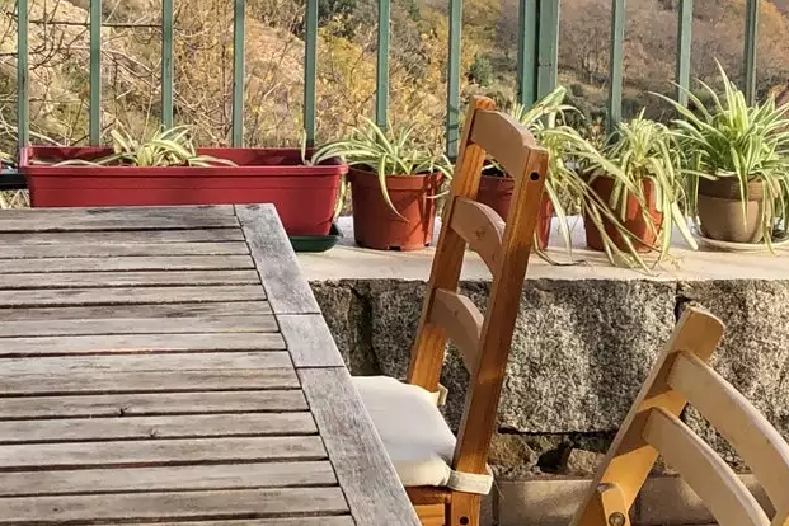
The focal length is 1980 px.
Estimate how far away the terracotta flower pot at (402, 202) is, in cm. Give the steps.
Opposite edges: (347, 182), (445, 182)
Physical span ≈ 21.6 cm
Apparent span = 445 - 347 = 98 px
Depth = focal length × physical span / apparent span = 1980 × 21.6 / 98 = 436.4 cm
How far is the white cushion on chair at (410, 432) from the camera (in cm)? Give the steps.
Opposite edges: (385, 376), (439, 487)
Physical span ≈ 20.2 cm
Apparent span = √((439 - 385)² + (487 - 376)²) = 123 px
Depth = focal length × physical span / apparent span = 1980 × 20.2 / 123 = 325.2 cm
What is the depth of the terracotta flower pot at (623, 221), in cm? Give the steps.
Opposite edges: (617, 176), (618, 259)
Physical span ≈ 18.2 cm
Apparent span = √((618 - 617)² + (259 - 176)²) = 83 px
Depth = focal length × physical span / apparent span = 1980 × 18.2 / 83 = 434.2 cm
